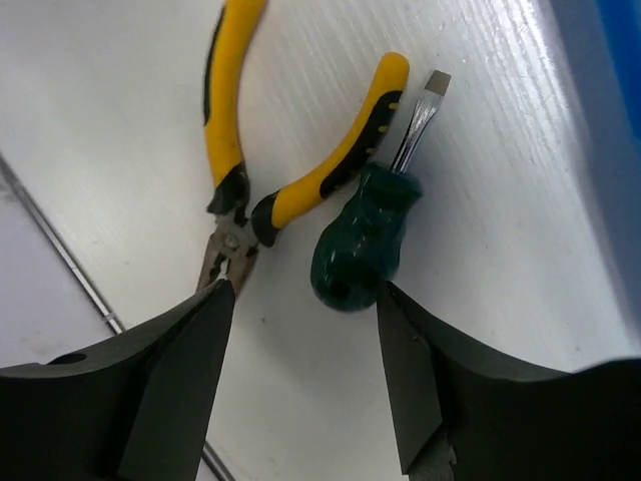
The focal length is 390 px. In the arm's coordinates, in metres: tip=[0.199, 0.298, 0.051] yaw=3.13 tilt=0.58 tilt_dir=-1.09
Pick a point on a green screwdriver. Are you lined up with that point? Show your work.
Green screwdriver: pixel (361, 241)
Going straight down, the gripper lands at: (312, 279)
Error right in the image ~ 0.020 m
Error up in the image ~ 0.018 m
Image right, in the arm's axes = (cos(yaw), sin(yaw)) = (cos(3.13), sin(3.13)) = (-1.000, 0.012)
Image up, in the arm's axes = (-sin(yaw), cos(yaw)) = (-0.012, -1.000)
Move = error right * image right + error up * image up = 0.020 * (-1.000, 0.012) + 0.018 * (-0.012, -1.000) = (-0.020, -0.018) m
Target = tip + move = (0.199, 0.298) + (-0.020, -0.018) = (0.179, 0.280) m
Length of the move = sqrt((-0.020)**2 + (-0.018)**2) = 0.027 m
Lined up (within 0.02 m)? 0.027 >= 0.02, so no
